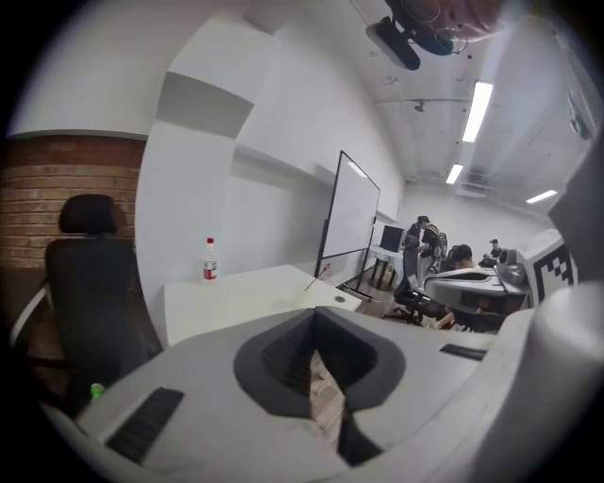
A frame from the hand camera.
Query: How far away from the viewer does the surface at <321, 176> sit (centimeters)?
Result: Maybe 113.1cm.
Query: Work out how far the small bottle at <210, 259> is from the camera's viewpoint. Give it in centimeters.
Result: Close to 56.5cm.
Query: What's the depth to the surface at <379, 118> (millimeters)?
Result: Looks like 1801mm.
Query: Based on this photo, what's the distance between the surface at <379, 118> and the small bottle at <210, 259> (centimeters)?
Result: Close to 296.7cm.
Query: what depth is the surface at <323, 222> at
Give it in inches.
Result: Looks like 59.7in.
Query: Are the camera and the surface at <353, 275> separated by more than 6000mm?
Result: No
